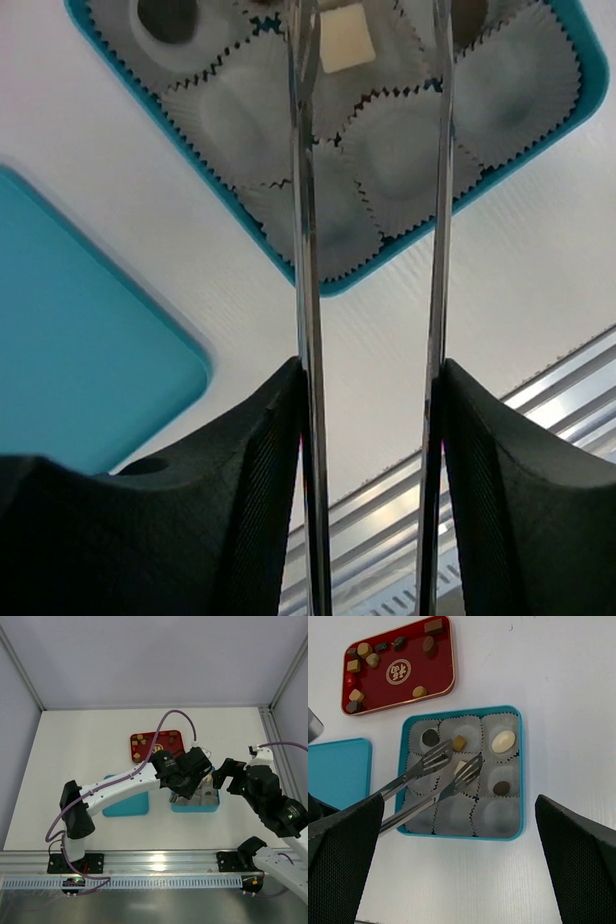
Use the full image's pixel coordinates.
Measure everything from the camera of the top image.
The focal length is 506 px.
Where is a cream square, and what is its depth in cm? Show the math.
Pixel: (345, 39)
Endpoints: (320, 44), (367, 32)
Apparent size = √((367 - 320)² + (44 - 32)²) = 49 px
Real size ≈ 2.4 cm
Depth = focal length × real size / apparent size = 506 × 2.4 / 49 = 24.8 cm
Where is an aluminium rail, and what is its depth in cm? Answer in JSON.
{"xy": [599, 388], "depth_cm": 35.6}
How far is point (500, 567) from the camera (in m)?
0.081
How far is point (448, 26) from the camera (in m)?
0.248
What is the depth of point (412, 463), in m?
0.370
